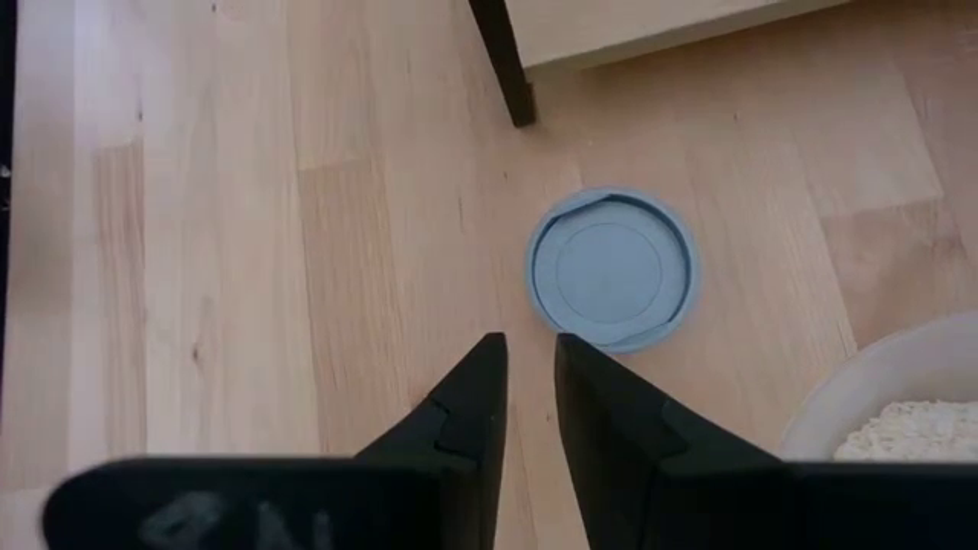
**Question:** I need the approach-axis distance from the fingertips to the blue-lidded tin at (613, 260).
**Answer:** about 8.1cm

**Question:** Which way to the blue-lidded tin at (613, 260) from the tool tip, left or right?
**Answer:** right

